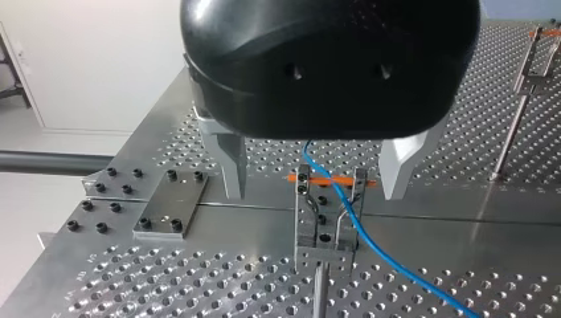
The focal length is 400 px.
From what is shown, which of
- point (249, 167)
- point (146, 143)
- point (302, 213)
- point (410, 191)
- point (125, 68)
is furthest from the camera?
point (125, 68)

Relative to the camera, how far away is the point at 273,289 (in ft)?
1.10

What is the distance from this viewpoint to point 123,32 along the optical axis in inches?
60.14

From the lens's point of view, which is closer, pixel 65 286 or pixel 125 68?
pixel 65 286

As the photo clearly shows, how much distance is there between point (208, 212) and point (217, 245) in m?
0.05

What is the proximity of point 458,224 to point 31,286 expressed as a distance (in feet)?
1.28

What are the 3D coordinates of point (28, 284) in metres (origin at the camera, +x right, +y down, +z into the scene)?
(-0.217, 0.095, 0.341)

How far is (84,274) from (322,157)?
284mm

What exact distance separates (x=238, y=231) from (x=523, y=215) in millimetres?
286

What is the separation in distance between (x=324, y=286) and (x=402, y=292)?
5.02 inches

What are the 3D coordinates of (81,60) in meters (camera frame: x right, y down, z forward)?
(-0.815, -0.445, 1.616)

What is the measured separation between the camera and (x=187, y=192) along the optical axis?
1.415ft

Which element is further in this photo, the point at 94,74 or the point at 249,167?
the point at 94,74

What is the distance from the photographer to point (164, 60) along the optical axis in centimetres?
158.3

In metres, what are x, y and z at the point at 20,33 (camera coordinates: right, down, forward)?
(-1.036, -0.539, 1.572)

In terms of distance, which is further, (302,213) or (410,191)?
(410,191)

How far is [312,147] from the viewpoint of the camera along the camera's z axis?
0.51 metres

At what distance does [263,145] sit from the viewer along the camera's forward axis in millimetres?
516

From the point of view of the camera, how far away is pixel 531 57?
1.236ft

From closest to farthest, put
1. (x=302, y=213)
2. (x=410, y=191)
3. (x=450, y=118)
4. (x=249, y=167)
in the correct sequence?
(x=302, y=213), (x=410, y=191), (x=249, y=167), (x=450, y=118)

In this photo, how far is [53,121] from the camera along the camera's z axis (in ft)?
5.97

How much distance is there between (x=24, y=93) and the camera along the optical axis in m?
1.97

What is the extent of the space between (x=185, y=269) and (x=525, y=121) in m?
0.50
